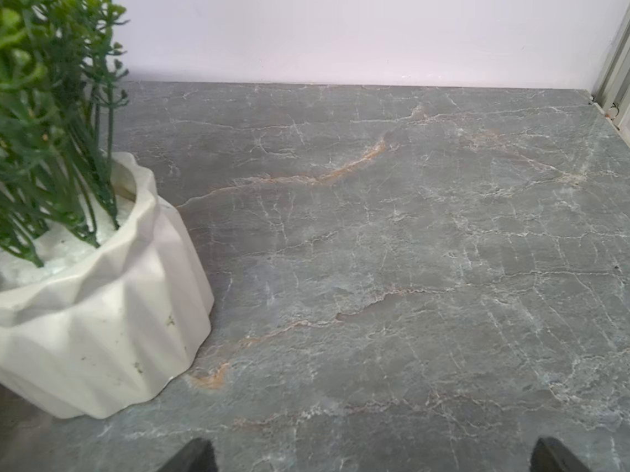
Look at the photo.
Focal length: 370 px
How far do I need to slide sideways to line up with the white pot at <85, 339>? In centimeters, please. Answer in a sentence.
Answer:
The TCP must translate sideways to align with the white pot at <85, 339>, by 10.4 cm left.
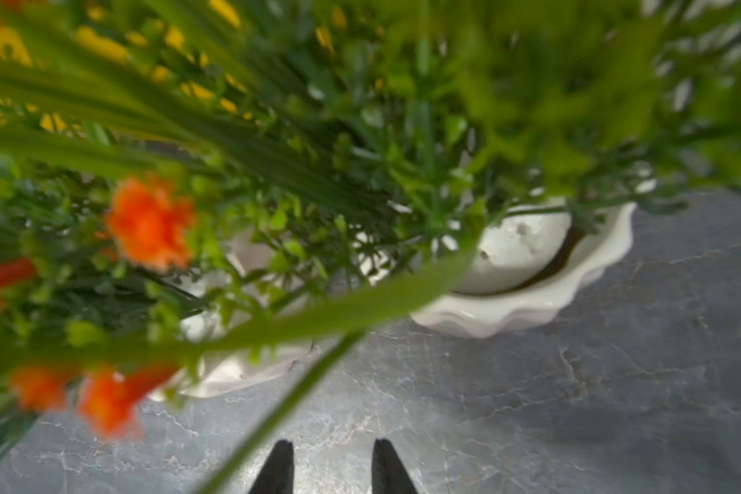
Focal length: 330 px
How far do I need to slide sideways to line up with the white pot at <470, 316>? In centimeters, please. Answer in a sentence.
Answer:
The TCP must translate sideways to align with the white pot at <470, 316>, by 4.0 cm right.
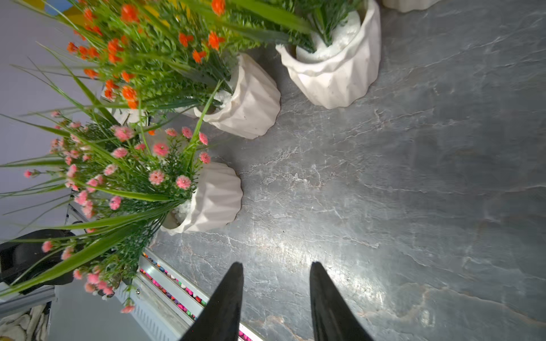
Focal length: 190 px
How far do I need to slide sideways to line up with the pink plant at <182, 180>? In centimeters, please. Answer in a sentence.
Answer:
The TCP must translate sideways to align with the pink plant at <182, 180>, by 7.2 cm left.
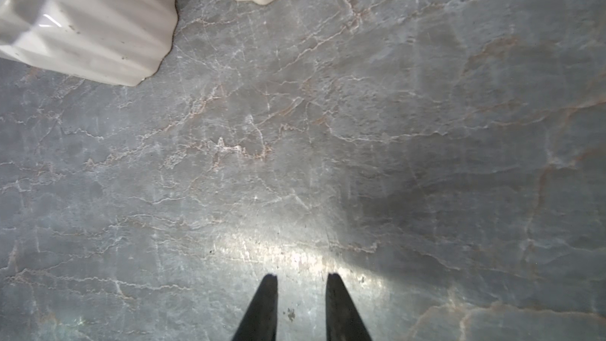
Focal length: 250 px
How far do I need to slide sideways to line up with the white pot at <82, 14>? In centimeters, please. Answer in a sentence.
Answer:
The TCP must translate sideways to align with the white pot at <82, 14>, by 11.2 cm left.
